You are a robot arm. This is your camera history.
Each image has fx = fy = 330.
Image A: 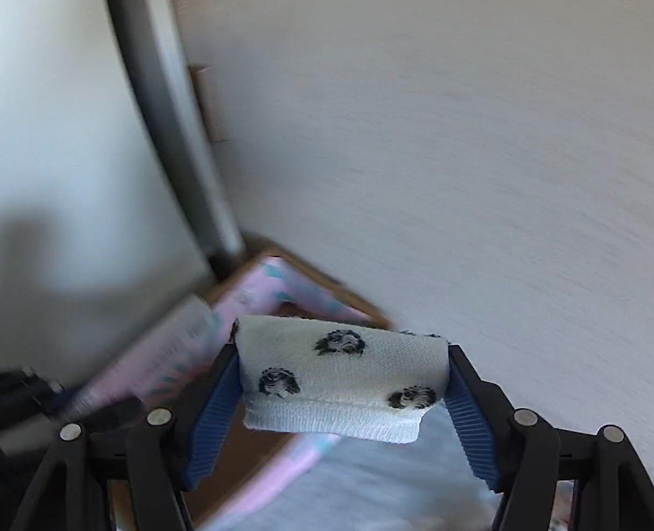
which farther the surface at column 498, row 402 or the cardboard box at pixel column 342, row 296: the cardboard box at pixel column 342, row 296
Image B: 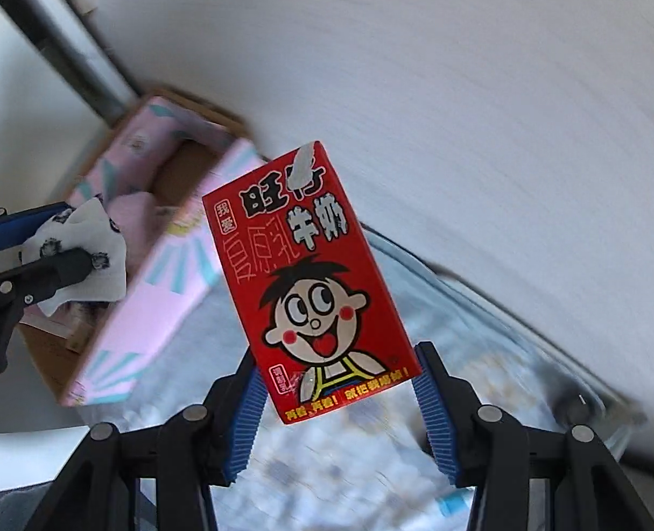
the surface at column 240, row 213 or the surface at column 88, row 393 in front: the surface at column 240, row 213
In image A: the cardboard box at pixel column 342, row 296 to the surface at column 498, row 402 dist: 26.6 cm
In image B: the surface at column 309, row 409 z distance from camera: 8.7 cm
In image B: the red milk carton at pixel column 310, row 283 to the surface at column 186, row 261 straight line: 21.5 cm
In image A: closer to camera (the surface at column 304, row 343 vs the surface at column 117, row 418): the surface at column 304, row 343
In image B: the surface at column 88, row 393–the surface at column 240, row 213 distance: 25.9 cm
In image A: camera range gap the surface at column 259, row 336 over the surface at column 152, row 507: 6.5 cm
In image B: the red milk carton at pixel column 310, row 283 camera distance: 9.5 cm
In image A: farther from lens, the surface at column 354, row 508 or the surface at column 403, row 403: the surface at column 354, row 508
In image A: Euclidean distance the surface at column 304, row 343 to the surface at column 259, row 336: 1.5 cm
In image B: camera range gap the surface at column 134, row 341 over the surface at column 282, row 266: 16.1 cm
